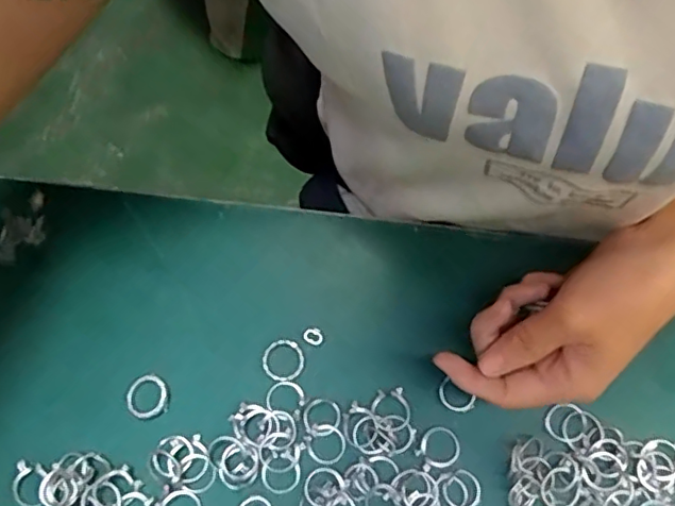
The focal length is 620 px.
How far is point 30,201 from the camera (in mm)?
408

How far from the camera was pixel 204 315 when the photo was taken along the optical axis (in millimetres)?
372

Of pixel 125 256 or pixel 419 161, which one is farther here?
pixel 125 256

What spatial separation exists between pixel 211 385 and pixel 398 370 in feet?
0.354

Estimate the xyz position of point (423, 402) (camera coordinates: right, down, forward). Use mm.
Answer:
(49, 85, 347)

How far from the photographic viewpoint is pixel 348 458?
0.340 meters

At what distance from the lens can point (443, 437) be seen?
1.116 ft

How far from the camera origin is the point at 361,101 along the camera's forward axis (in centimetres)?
29.1

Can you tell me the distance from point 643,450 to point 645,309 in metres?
0.104

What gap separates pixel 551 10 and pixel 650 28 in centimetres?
3.3

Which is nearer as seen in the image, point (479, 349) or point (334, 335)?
point (479, 349)

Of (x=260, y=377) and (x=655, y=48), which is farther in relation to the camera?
(x=260, y=377)

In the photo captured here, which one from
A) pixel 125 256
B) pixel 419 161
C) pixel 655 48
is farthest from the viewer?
pixel 125 256

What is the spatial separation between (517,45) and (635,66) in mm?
41

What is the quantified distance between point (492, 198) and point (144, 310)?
8.41 inches

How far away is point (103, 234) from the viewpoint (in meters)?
0.391

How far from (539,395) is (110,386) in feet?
0.784

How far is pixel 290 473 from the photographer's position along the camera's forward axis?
34.2cm

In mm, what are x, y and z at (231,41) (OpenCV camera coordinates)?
(-211, -421, 1247)

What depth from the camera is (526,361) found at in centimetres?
30.0

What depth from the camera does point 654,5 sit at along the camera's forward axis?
0.640 feet

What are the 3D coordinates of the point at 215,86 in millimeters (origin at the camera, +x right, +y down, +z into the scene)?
(-245, -335, 1261)

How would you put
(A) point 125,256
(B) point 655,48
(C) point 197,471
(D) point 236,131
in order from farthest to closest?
1. (D) point 236,131
2. (A) point 125,256
3. (C) point 197,471
4. (B) point 655,48
